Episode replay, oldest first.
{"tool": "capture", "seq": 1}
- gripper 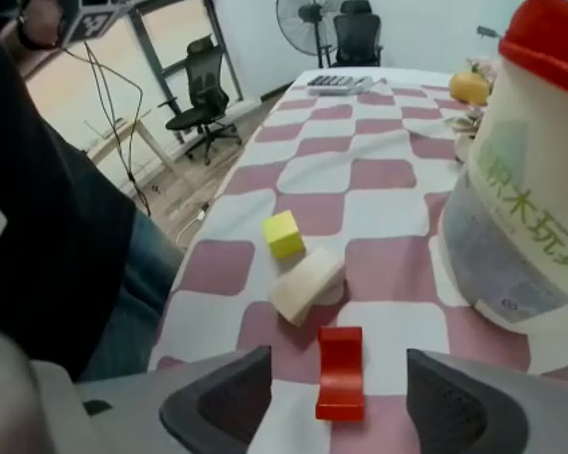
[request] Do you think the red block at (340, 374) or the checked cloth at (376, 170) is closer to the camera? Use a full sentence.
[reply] The nearer to the camera, of the red block at (340, 374) and the checked cloth at (376, 170), is the red block.
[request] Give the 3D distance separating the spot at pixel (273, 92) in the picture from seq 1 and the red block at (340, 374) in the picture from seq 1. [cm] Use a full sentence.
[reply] The spot at pixel (273, 92) in the picture from seq 1 and the red block at (340, 374) in the picture from seq 1 sit about 350.4 cm from each other.
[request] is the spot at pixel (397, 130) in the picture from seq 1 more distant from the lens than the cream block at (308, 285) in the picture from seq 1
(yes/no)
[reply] yes
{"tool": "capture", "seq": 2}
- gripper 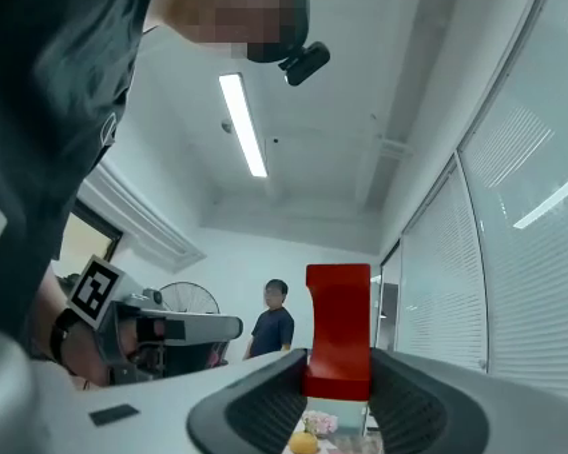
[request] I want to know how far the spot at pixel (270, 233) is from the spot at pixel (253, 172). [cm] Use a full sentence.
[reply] The vector from the spot at pixel (270, 233) to the spot at pixel (253, 172) has a length of 111.1 cm.
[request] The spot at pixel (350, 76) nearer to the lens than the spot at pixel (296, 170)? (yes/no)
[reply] yes
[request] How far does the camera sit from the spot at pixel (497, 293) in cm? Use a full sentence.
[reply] The spot at pixel (497, 293) is at a depth of 45.4 cm.
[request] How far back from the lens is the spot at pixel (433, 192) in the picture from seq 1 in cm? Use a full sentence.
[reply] The z-distance from the camera to the spot at pixel (433, 192) in the picture from seq 1 is 19.0 cm.
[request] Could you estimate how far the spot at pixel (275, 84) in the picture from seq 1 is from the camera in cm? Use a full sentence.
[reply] The estimated depth of the spot at pixel (275, 84) in the picture from seq 1 from the camera is 281.6 cm.
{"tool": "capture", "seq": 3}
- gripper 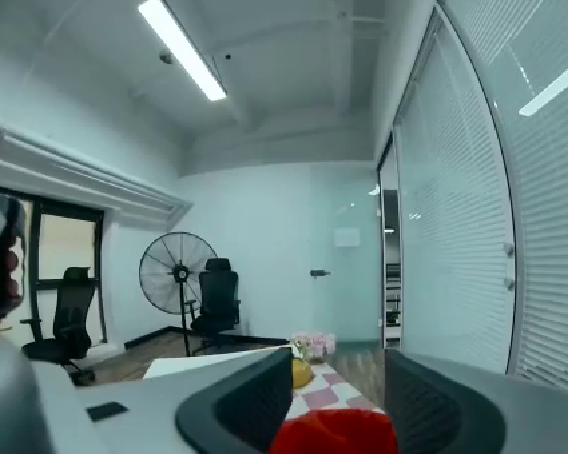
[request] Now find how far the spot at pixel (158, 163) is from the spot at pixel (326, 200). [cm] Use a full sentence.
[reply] As the crow flies, the spot at pixel (326, 200) to the spot at pixel (158, 163) is 258.0 cm.
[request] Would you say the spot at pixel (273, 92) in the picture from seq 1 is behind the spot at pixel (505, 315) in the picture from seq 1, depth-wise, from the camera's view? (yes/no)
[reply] yes
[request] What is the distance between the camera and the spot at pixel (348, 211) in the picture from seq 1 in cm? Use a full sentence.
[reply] By my estimate, the spot at pixel (348, 211) in the picture from seq 1 is 20.9 cm from the camera.
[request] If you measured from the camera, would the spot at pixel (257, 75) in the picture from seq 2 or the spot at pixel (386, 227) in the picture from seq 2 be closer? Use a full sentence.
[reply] Of the spot at pixel (386, 227) in the picture from seq 2 and the spot at pixel (257, 75) in the picture from seq 2, the one nearer the lens is the spot at pixel (257, 75) in the picture from seq 2.
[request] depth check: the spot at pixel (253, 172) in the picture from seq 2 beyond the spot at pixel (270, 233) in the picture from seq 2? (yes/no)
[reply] no
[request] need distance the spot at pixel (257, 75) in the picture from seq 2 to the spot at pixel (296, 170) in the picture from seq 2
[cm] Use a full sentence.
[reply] The segment joining the spot at pixel (257, 75) in the picture from seq 2 and the spot at pixel (296, 170) in the picture from seq 2 has a length of 143.3 cm.
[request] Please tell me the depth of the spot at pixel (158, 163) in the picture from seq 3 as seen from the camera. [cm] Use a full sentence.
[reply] The z-distance from the camera to the spot at pixel (158, 163) in the picture from seq 3 is 295.3 cm.
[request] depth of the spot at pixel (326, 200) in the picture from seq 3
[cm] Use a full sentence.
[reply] The spot at pixel (326, 200) in the picture from seq 3 sits 253.9 cm from the camera.
